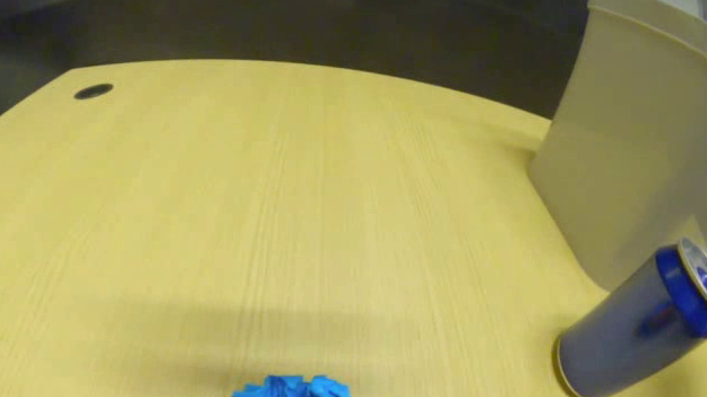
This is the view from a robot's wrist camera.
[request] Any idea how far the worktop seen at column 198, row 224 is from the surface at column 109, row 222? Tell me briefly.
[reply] Roughly 0.067 metres in a straight line.
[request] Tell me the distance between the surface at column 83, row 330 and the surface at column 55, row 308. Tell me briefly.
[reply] Roughly 0.028 metres in a straight line.
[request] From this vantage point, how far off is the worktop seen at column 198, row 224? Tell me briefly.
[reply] I'd say 0.224 metres.
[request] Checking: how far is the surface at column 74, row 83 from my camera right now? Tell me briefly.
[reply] Approximately 0.445 metres.
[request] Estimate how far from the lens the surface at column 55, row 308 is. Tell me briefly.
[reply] Depth: 0.146 metres.
